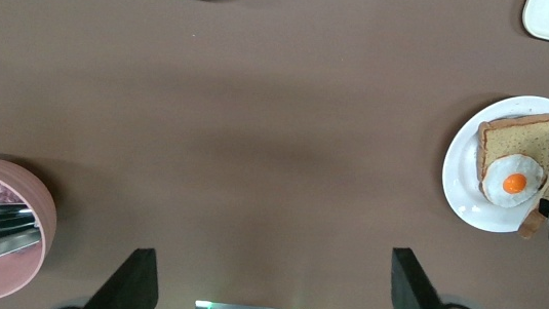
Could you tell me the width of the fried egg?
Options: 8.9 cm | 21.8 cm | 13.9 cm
8.9 cm
